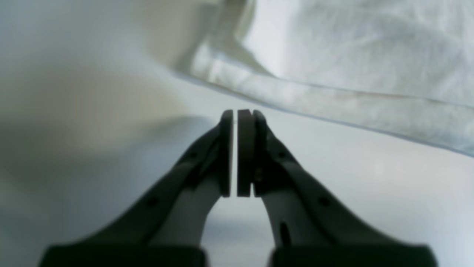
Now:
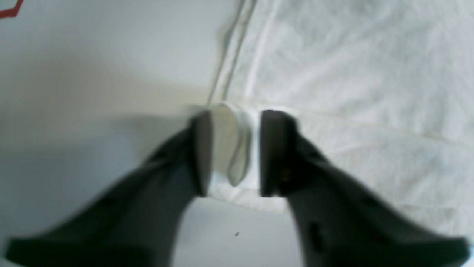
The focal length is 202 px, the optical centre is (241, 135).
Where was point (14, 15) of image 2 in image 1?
out of view
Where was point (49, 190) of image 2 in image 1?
[51, 70]
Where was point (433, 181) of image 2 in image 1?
[456, 83]
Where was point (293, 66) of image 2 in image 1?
out of view
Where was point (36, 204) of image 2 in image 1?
[38, 83]
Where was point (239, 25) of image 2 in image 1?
out of view
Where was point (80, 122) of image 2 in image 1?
[85, 9]
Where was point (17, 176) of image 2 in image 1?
[23, 58]
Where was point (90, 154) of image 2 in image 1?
[92, 39]
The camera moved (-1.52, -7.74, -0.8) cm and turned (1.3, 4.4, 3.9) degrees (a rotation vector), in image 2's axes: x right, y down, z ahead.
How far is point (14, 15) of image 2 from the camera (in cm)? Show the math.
Same point in image 1: out of view, so can't triangulate
Depth by eye ≈ 17.0 cm
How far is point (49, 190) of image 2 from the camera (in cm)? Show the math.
Same point in image 1: (51, 70)
Lens distortion: small
Corrected for the turn = (51, 70) rotated by (-1.3, -4.4, -3.9) degrees = (17, 84)
Disparity in y = 84 - 190 = -106 px
Pixels from centre = 84 - 135 = -51 px
Depth = (focal length × move down - pixels from centre × move ahead) / disparity = (202 × (-7.74) - (-51) × (-0.8)) / (-106) = (-1563.48 - 40.8) / (-106) = -1604.28 / (-106) = 15.1 cm
